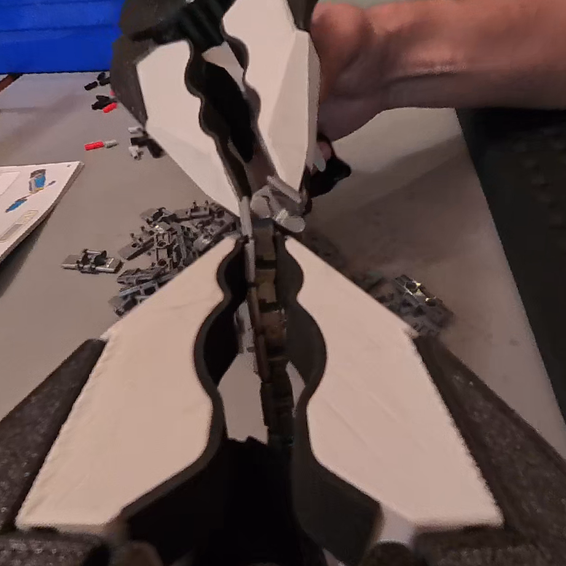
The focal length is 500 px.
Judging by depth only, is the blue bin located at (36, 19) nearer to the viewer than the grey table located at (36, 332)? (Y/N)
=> N
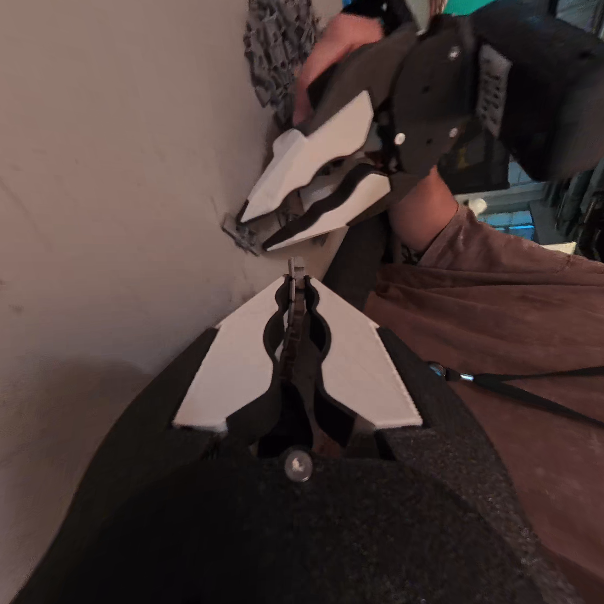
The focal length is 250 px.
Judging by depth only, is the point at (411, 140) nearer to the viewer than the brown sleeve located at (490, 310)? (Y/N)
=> Y
